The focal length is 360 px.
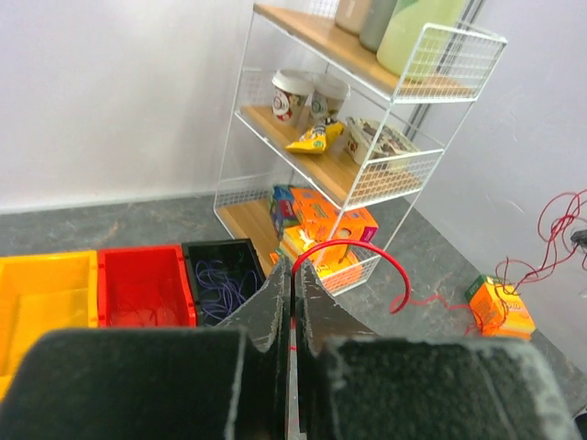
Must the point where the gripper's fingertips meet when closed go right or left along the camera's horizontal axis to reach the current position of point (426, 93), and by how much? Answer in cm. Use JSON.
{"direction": "right", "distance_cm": 15.6}

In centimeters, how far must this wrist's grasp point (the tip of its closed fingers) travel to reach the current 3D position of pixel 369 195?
39.0

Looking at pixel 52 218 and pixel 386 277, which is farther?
pixel 386 277

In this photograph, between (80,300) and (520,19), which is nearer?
(80,300)

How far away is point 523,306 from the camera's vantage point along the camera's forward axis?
710mm

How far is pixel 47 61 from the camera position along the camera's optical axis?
54.8 cm

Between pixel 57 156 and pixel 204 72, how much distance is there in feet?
1.004

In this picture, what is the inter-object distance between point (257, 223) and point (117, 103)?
0.346 m

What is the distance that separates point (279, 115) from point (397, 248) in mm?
440

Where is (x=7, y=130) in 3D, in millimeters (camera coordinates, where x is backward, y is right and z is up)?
(-582, -477, 148)

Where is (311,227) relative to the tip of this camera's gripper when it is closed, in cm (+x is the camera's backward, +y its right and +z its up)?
(-46.4, 2.3, 0.8)

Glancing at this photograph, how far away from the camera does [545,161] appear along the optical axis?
770mm

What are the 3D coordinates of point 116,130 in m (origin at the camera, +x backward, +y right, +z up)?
(-0.664, -0.339, 0.168)

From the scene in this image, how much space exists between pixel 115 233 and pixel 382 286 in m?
0.535

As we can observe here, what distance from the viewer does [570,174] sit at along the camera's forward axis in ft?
2.412

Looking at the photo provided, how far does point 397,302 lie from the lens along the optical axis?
2.376ft

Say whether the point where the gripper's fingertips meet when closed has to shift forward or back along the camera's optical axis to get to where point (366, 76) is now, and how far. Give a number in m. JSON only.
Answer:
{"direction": "forward", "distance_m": 0.257}

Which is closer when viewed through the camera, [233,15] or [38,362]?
[38,362]

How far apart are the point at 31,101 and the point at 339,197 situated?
51.7 cm

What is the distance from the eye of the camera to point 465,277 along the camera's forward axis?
0.846 meters

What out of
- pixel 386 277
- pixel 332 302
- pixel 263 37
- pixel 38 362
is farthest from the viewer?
pixel 386 277

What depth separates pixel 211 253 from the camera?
61.6 centimetres

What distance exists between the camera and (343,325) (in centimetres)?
8.2

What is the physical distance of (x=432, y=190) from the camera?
1020 millimetres

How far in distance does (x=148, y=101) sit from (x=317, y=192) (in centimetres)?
35.6

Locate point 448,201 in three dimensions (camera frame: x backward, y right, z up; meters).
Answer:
(-0.980, 0.407, 0.054)

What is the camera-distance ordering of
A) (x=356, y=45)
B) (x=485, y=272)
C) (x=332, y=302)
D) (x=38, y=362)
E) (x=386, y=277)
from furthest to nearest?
(x=485, y=272)
(x=386, y=277)
(x=356, y=45)
(x=332, y=302)
(x=38, y=362)
